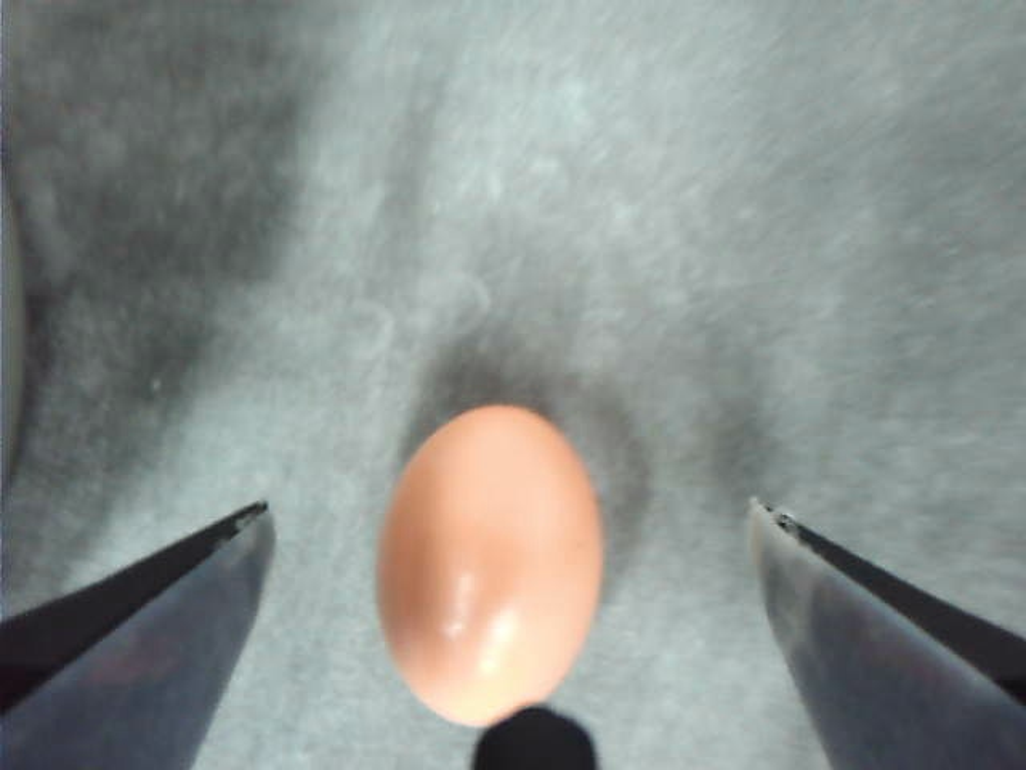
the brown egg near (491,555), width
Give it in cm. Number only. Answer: 4.2
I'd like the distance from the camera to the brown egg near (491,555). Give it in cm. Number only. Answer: 12.7
